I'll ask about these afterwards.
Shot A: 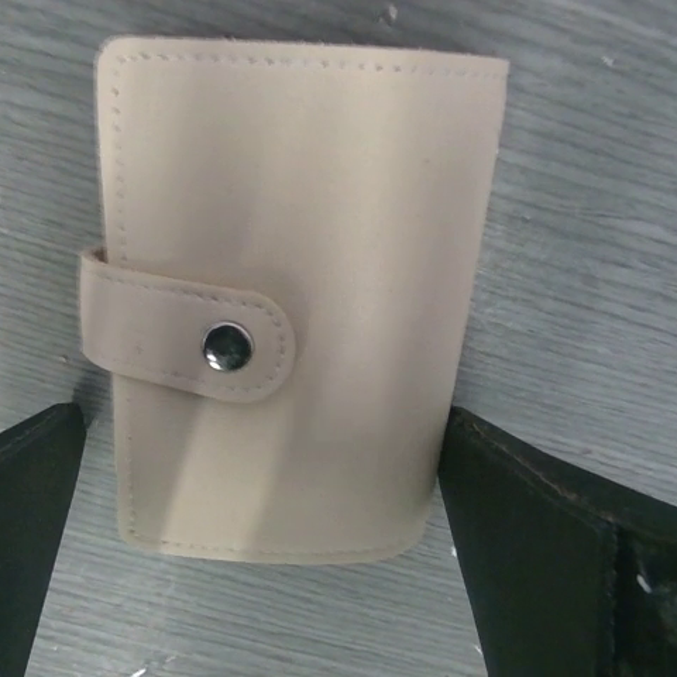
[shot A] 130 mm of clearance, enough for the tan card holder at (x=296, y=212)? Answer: yes
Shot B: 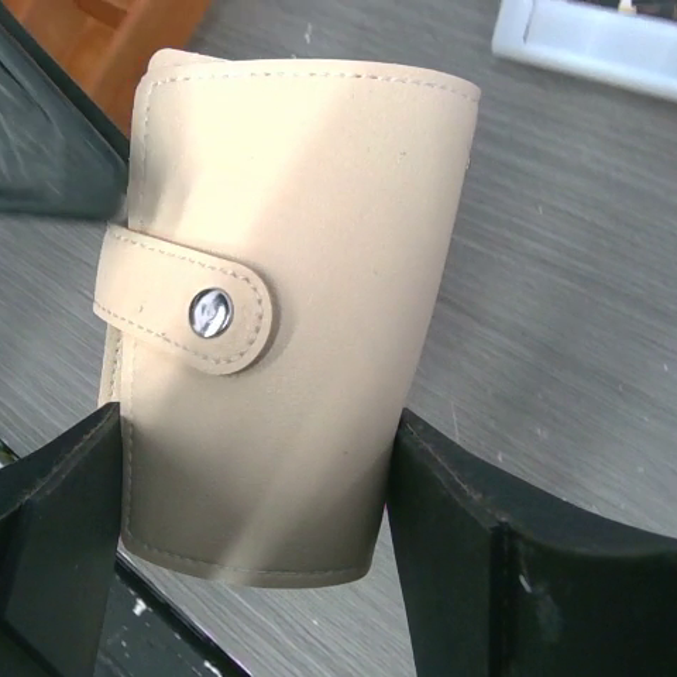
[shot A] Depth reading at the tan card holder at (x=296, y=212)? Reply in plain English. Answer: The tan card holder at (x=296, y=212) lies at roughly 108 mm from the camera.
